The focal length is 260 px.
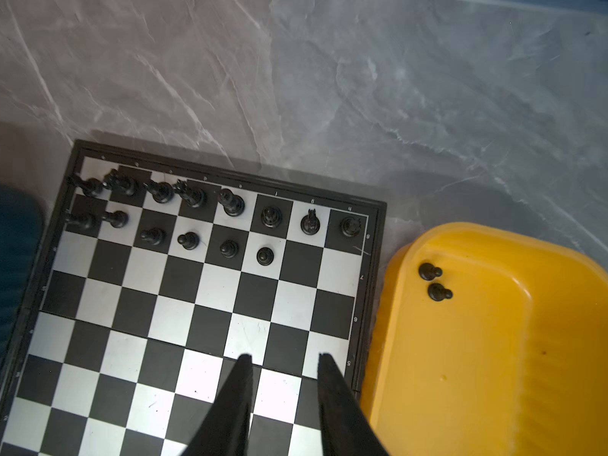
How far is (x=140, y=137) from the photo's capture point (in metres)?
0.264

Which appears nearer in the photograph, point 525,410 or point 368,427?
point 368,427

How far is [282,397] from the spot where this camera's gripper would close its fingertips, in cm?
15.8

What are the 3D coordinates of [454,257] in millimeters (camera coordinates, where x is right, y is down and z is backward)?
(144, 26, -261)

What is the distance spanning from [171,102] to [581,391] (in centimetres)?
43.7

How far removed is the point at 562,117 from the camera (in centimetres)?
28.9

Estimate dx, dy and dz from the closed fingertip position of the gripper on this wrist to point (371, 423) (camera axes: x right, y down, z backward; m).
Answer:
(0.054, 0.077, -0.088)

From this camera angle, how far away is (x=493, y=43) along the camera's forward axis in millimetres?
295

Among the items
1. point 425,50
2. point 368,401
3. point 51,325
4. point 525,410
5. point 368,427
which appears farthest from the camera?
point 425,50

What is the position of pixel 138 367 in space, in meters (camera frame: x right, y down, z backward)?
(-0.149, 0.117, -0.221)

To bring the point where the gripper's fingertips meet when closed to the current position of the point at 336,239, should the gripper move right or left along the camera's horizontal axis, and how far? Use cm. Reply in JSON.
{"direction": "right", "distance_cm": 3.8}

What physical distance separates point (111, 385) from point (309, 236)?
217mm

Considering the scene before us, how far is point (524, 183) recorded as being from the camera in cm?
27.9

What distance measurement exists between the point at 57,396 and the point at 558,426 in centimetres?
42.0

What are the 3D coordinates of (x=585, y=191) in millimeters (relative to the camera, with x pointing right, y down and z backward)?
(282, -35, -281)

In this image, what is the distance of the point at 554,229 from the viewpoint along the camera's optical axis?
0.275 meters

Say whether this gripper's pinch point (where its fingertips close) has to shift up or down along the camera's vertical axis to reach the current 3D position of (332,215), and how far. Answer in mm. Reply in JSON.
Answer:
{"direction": "up", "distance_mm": 60}

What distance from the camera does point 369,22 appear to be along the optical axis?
291 mm

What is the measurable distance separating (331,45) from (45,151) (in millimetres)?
337

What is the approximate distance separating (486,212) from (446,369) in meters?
0.149

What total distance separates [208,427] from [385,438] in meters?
0.243

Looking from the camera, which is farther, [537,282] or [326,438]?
[537,282]

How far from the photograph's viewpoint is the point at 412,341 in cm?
25.2

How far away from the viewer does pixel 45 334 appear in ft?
0.721

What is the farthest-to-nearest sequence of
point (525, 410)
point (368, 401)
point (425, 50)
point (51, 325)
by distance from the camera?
point (425, 50)
point (525, 410)
point (51, 325)
point (368, 401)

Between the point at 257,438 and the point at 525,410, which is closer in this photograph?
the point at 257,438

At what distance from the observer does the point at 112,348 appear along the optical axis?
8.72 inches
